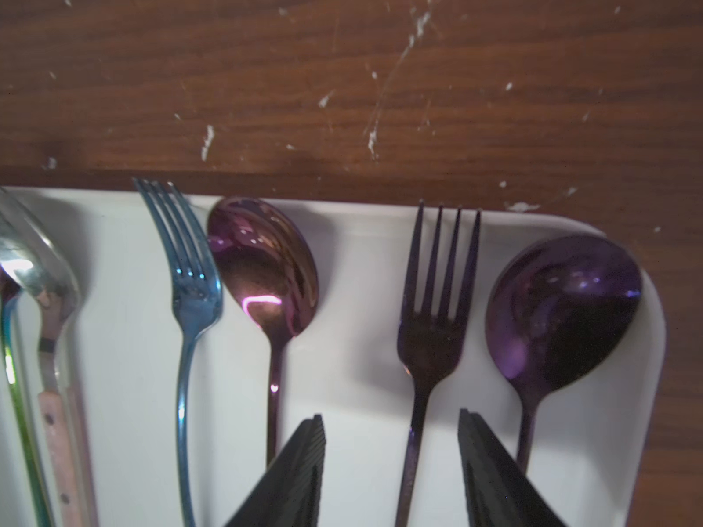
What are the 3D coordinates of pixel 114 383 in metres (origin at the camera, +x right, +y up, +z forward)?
(-0.120, -0.057, 0.160)

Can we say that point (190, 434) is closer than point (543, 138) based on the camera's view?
No

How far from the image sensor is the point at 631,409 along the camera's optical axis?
0.093m

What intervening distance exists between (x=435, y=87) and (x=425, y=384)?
0.318 feet

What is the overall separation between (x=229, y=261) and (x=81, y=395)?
13.2 centimetres

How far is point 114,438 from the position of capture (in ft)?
0.545

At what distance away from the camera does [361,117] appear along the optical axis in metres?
0.106

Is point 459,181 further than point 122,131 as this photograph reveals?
No

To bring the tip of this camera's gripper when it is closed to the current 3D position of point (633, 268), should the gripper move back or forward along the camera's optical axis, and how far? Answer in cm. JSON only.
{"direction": "back", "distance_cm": 2.0}

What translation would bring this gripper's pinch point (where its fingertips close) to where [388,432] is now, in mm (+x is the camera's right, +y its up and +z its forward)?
(8, -14, 26)

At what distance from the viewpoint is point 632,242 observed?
0.088m

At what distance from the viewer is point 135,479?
0.167 meters

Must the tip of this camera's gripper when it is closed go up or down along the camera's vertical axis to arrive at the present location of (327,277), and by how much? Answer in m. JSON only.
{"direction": "up", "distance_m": 0.046}

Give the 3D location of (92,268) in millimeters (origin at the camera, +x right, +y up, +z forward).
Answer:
(-123, -2, 150)

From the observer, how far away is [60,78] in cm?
14.1

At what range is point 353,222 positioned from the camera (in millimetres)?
106

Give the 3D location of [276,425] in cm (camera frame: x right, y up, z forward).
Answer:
(-3.3, -6.7, 13.3)

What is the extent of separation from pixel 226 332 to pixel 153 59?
0.358 feet

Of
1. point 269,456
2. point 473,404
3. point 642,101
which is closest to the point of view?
point 642,101

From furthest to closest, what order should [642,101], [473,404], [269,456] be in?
[269,456] → [473,404] → [642,101]

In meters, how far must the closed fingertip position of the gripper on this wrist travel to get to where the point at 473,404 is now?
0.041

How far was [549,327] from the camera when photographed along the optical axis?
84mm

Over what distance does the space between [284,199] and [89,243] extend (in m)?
0.102

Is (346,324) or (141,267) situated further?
(141,267)

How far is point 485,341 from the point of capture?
104 mm

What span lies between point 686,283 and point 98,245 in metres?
0.232

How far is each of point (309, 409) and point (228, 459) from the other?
5.3 centimetres
